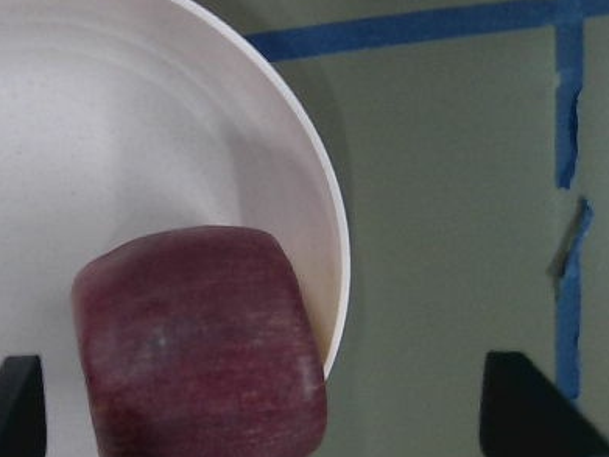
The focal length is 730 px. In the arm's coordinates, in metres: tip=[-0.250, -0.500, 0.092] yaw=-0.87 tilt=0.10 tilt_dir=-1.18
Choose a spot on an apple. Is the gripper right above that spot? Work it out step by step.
Apple: pixel (200, 354)
Spot straight below the gripper: (247, 329)
Offset right in the picture ≈ -0.012 m
Offset up in the picture ≈ -0.006 m
Picture right, in the arm's axes = (cos(yaw), sin(yaw)) = (cos(-0.87), sin(-0.87)) = (0.645, -0.764)
Picture up, in the arm's axes = (-sin(yaw), cos(yaw)) = (0.764, 0.645)
Move = offset right × picture right + offset up × picture up = -0.012 × (0.645, -0.764) + (-0.006) × (0.764, 0.645) = (-0.012, 0.005) m
Target = tip + move = (-0.250, -0.500) + (-0.012, 0.005) = (-0.262, -0.495) m
Distance to move = √((-0.012)² + 0.005²) = 0.013 m
Lined up (within 0.02 m)? 0.013 < 0.02, so yes
